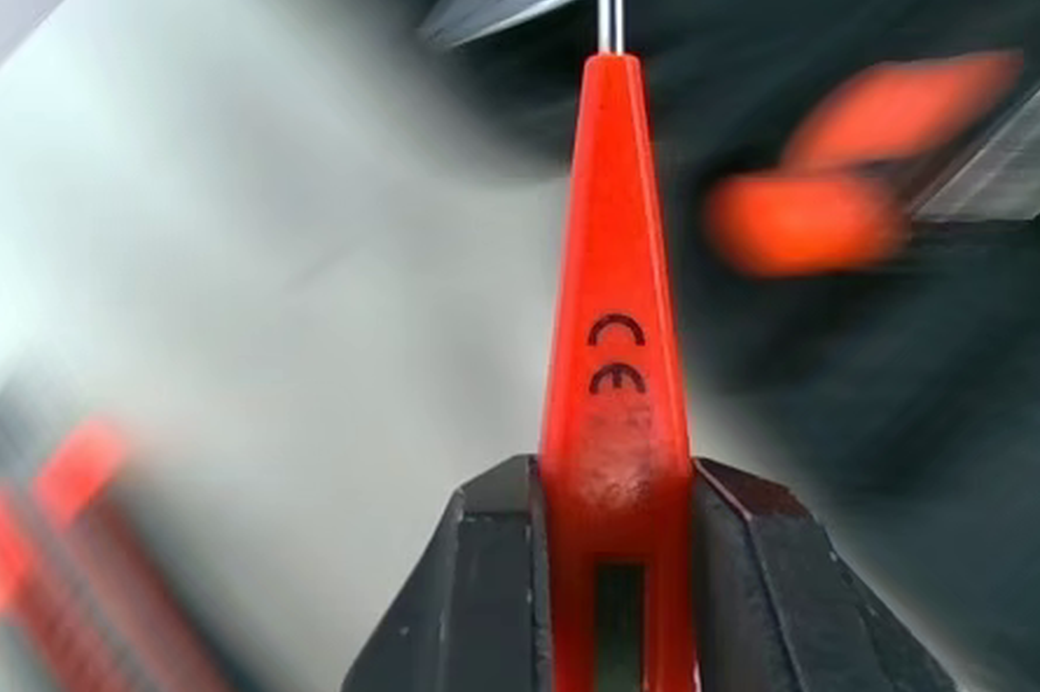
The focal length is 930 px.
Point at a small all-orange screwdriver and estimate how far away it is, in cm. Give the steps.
Pixel: (608, 230)
Edge pixels: (542, 427), (685, 424)
Size in pixels = √((685 - 542)² + (427 - 424)²) = 143 px
True size ≈ 1.4 cm
Depth = focal length · true size / size in pixels = 930 · 1.4 / 143 = 9.1 cm
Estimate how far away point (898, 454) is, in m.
0.17
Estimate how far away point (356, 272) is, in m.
0.19
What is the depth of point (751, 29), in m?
0.18
